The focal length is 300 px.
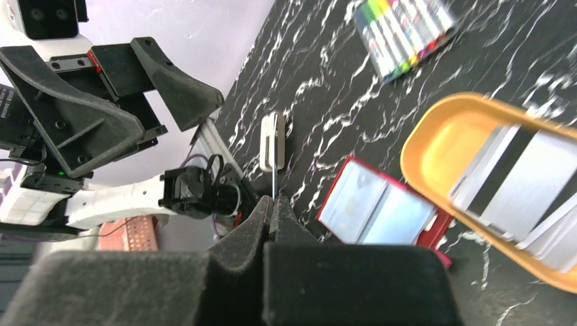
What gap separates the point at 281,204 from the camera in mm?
127

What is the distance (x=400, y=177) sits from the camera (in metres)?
0.351

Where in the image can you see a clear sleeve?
(381, 210)

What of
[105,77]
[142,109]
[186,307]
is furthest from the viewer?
[142,109]

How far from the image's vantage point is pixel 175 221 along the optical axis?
81.5 centimetres

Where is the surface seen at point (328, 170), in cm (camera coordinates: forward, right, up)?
(43.9, 5.8, -0.6)

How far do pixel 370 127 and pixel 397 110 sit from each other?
4.1 cm

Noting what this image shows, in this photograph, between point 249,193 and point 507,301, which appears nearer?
point 507,301

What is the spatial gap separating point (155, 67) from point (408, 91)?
0.955 feet

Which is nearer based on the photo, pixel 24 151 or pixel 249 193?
pixel 24 151

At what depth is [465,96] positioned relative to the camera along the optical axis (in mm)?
275

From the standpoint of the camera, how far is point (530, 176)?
241mm

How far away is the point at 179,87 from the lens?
0.908 feet

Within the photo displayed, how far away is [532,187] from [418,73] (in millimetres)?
187

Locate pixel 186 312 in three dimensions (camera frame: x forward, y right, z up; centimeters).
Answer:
(3.1, -1.1, -1.6)

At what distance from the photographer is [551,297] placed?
235 millimetres

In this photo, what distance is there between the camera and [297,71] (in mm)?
546

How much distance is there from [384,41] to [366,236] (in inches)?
10.15
